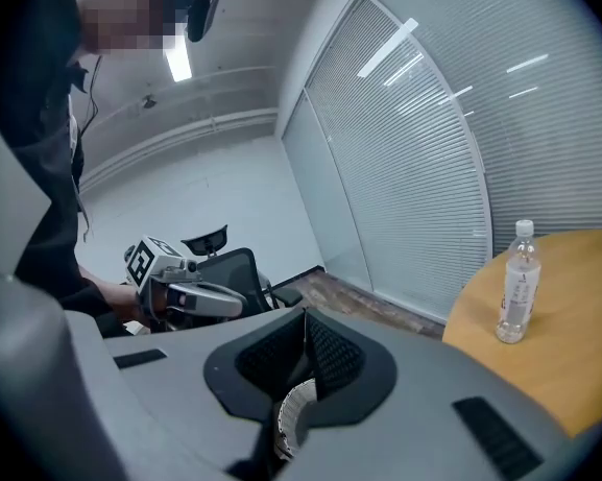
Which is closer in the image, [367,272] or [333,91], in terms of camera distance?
[333,91]

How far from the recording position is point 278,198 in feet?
8.241

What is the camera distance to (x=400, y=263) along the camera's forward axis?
1168 millimetres

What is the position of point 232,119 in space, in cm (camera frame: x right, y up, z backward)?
(-103.1, 175.2, -186.0)

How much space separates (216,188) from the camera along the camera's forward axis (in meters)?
2.252

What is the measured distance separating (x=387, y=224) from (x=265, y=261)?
76.13 inches

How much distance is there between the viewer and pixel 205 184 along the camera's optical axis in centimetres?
219.8

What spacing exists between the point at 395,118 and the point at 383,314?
5.151 ft

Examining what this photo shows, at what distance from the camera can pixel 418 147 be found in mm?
690

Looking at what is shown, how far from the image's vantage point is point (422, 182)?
2.519 feet

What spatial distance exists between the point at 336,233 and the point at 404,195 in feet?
3.487

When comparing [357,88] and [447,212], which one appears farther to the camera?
[357,88]

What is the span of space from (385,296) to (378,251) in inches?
19.74

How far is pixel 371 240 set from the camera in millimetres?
1391

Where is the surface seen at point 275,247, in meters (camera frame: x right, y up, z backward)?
(-0.409, -0.120, -2.567)

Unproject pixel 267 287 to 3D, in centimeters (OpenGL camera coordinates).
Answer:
(-29.4, -41.2, -135.5)

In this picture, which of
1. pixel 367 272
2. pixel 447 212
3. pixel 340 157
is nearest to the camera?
pixel 447 212

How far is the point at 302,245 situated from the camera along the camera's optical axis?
2678mm

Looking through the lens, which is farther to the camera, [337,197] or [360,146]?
[337,197]

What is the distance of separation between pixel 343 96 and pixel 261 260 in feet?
7.750

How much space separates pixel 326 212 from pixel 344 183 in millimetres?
578

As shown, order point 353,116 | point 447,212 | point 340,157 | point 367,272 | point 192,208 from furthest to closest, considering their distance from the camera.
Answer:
point 192,208
point 367,272
point 340,157
point 353,116
point 447,212

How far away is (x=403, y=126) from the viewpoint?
2.332 feet
